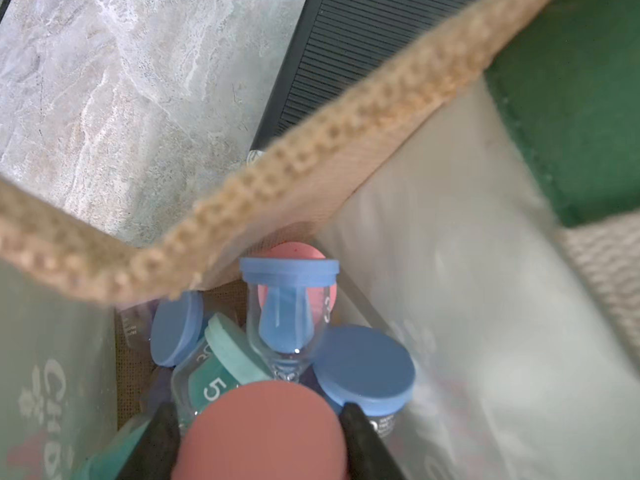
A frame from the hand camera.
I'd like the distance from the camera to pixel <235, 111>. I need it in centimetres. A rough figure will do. It's roughly 29 centimetres from the lens.
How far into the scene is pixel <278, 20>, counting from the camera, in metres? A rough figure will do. It's 0.31 metres away.
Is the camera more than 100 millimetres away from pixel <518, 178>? no
